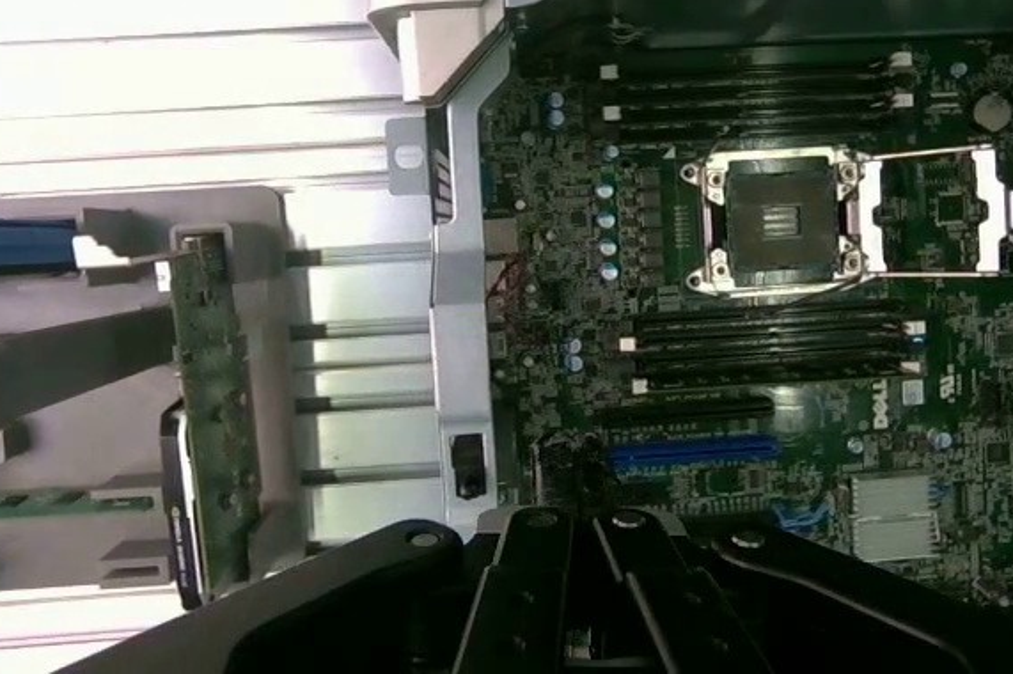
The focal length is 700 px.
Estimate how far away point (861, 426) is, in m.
0.367
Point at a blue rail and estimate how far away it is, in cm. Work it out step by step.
Location: (18, 249)
Edges: (25, 220), (25, 274)
Apparent size = 274 - 220 = 54 px
Real size ~ 2.3 cm
Depth = focal length * real size / apparent size = 700 * 2.3 / 54 = 29.8 cm
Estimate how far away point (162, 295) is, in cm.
36.7
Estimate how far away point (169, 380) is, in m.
0.369
